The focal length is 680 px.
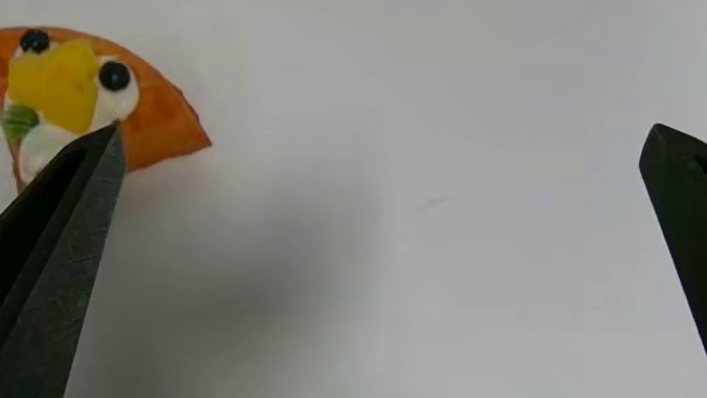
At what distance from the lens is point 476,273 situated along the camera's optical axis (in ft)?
1.057

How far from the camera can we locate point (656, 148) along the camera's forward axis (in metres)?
0.124

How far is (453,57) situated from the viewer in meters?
0.360

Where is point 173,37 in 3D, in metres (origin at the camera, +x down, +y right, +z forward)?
(-0.082, -0.092, 0.341)

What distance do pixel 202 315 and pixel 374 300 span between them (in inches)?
3.03

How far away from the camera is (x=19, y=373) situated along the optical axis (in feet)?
0.270

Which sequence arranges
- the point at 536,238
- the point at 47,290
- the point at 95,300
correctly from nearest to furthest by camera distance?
the point at 47,290 < the point at 95,300 < the point at 536,238

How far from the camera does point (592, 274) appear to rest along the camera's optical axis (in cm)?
33.0

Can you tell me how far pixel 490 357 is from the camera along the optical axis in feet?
1.018

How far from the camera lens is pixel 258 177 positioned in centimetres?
32.4

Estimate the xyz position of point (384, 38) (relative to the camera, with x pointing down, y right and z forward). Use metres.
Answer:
(-0.085, 0.016, 0.358)

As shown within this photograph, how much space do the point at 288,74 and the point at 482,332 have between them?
15.6 centimetres

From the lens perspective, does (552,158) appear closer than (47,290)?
No

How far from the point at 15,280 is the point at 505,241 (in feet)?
0.883

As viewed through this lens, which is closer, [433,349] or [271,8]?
[433,349]

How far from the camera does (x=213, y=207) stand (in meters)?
0.316

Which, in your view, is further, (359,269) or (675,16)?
(675,16)

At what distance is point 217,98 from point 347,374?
14.5 cm

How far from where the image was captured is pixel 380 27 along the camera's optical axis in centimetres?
36.0

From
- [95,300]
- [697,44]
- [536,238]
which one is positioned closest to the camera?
[95,300]

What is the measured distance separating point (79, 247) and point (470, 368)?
0.234 m

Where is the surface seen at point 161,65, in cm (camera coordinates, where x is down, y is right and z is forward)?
(-6.6, -9.6, 33.4)

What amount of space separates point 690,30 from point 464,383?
238 millimetres
